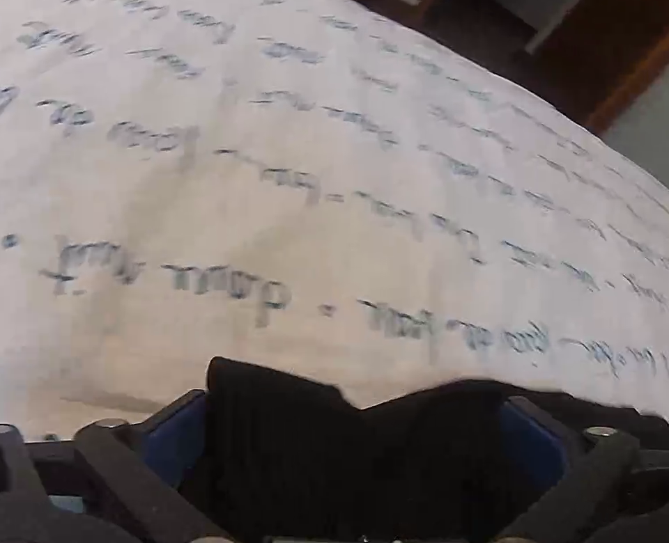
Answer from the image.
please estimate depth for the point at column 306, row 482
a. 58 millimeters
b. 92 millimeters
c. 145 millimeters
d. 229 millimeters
c
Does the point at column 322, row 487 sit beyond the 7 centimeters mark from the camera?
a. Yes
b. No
a
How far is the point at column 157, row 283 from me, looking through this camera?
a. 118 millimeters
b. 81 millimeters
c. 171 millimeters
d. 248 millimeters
c
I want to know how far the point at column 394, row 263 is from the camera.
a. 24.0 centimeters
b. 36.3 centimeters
a
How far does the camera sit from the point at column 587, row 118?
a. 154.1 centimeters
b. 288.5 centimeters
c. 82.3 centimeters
a
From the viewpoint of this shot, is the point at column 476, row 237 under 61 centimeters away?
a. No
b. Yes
b
